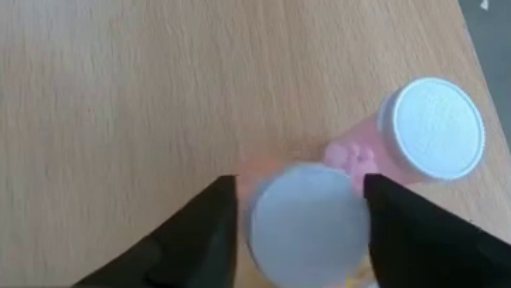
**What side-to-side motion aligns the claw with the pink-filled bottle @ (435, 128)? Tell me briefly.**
Just about 3.1 centimetres to the right.

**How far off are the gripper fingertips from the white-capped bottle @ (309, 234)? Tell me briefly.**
About 1.4 centimetres straight-line.

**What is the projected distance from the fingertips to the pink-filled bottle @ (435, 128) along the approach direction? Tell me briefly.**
0.8 centimetres or so.

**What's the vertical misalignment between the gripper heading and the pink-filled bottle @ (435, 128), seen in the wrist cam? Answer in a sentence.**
Go 1.3 centimetres up.

